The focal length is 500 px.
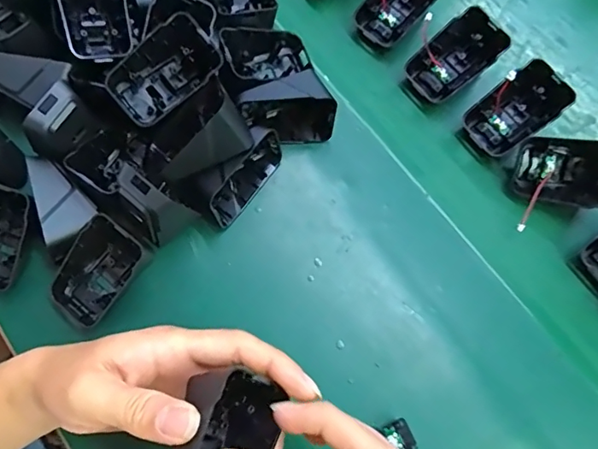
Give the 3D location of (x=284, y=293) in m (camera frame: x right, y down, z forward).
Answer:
(-0.011, 0.048, 0.347)

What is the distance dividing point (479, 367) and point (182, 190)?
0.23 metres

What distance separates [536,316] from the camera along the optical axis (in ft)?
1.20

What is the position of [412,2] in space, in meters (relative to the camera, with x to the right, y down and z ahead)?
(0.087, -0.172, 0.414)

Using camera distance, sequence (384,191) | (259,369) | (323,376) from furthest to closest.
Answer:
(384,191) → (323,376) → (259,369)

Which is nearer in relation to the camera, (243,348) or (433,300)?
(243,348)

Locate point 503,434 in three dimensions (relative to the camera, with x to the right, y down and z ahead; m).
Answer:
(0.130, 0.135, 0.330)

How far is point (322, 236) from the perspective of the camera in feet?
1.18

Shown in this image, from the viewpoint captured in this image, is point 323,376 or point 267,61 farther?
point 267,61

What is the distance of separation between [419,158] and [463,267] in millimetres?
91

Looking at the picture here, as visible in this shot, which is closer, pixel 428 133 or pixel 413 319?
pixel 413 319

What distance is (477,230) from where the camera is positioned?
15.09 inches

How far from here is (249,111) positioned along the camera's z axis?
0.37m

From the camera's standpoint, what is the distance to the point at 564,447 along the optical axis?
33.1cm

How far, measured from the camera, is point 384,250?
0.36 m

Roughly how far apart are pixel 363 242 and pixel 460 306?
0.256ft

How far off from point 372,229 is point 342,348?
86 mm

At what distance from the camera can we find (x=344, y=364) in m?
0.33

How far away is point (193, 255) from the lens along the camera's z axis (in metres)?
0.35

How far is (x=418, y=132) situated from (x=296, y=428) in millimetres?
259

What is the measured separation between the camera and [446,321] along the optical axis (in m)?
0.35

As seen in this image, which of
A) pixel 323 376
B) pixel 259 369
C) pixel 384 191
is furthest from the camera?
pixel 384 191
